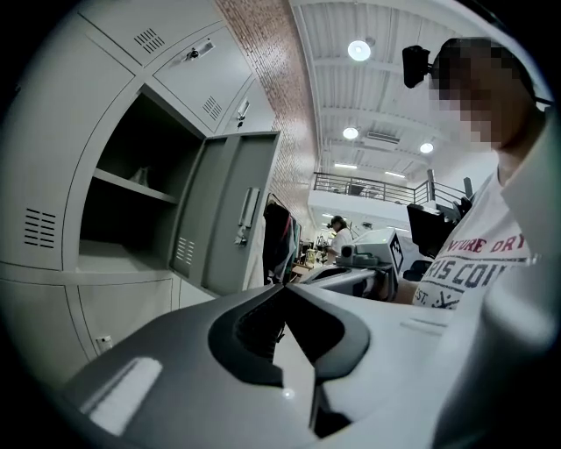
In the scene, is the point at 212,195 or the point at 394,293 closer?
the point at 394,293

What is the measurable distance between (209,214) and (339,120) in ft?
20.481

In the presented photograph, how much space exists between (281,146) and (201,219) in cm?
204.8

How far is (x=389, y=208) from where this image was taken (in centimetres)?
441.0

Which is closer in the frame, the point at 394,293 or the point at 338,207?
the point at 394,293

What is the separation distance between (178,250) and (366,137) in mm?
6882

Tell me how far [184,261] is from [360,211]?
5512mm

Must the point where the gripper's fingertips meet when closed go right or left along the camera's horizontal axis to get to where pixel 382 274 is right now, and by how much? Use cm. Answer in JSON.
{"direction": "right", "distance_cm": 12.7}

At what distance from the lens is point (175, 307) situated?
32.4cm

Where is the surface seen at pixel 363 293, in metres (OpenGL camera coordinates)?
(0.104, -0.089, -0.140)

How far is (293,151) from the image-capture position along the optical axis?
2.492m

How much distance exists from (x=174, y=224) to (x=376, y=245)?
47.1cm

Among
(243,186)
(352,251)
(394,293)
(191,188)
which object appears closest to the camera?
(394,293)

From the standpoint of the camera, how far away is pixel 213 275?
11.28 inches

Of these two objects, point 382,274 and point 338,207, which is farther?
point 338,207

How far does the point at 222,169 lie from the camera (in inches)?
12.62

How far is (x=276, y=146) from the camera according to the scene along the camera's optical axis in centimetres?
29.6

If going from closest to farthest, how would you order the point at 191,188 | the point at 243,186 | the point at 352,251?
the point at 352,251
the point at 243,186
the point at 191,188

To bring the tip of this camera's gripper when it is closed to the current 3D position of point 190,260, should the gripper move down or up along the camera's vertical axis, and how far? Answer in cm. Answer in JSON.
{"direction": "down", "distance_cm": 4.4}

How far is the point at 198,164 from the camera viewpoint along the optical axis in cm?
34.7

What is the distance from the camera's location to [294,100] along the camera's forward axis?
6.694ft

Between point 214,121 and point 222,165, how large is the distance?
20.0 centimetres

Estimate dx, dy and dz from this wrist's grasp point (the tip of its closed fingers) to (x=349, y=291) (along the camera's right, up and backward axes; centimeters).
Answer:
(6.8, -2.3, -1.9)

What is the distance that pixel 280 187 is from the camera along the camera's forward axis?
87.79 inches

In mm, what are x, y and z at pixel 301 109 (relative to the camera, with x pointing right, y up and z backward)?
(456, 2613, -2456)

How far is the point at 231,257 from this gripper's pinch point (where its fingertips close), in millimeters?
209

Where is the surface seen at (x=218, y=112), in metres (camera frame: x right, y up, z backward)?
(-0.216, 0.384, -0.354)
